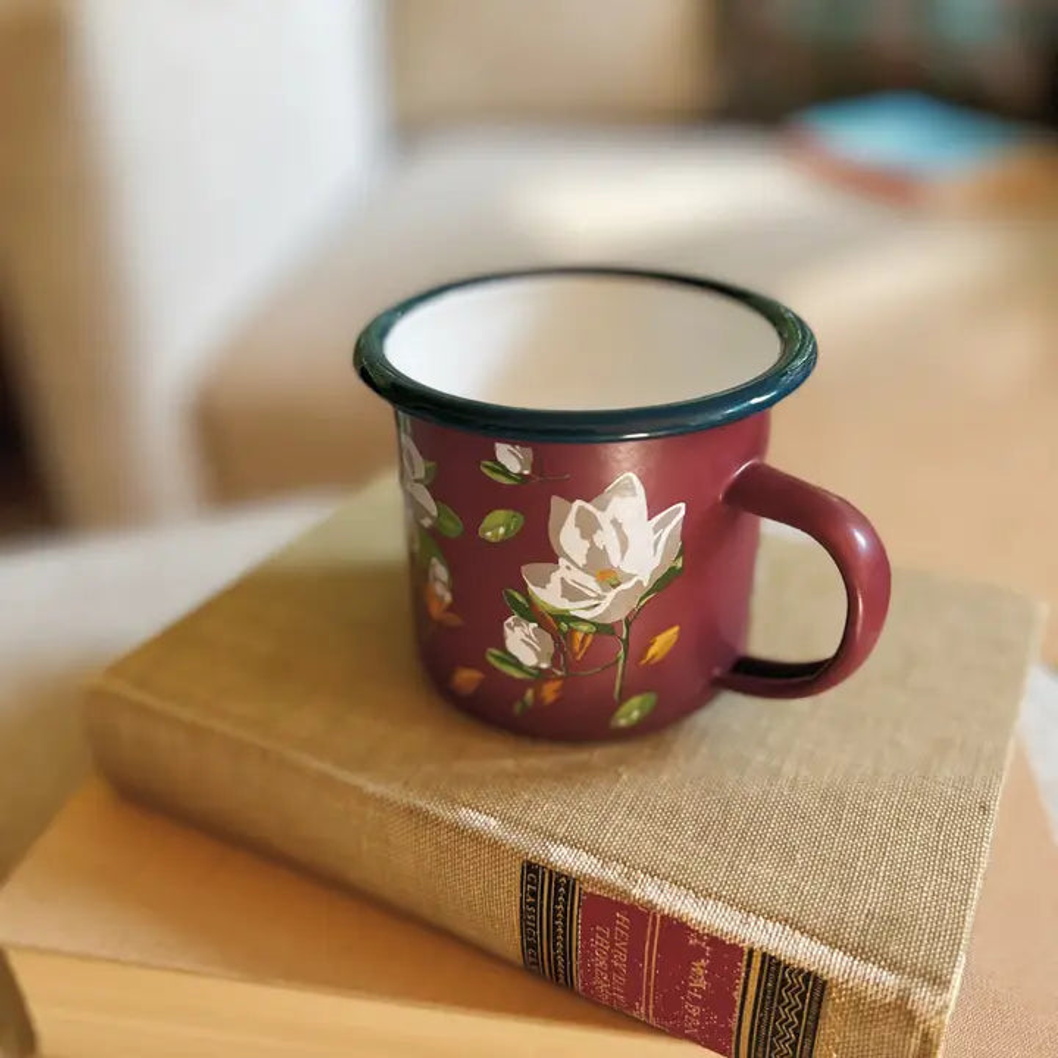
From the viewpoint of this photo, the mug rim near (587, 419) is 34.1 centimetres away.
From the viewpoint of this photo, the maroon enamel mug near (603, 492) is 35.1 centimetres away.
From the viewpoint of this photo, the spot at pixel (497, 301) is 40.9 centimetres away.
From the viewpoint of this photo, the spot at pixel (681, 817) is 36.3 centimetres away.
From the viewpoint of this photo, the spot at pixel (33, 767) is 45.6 centimetres away.
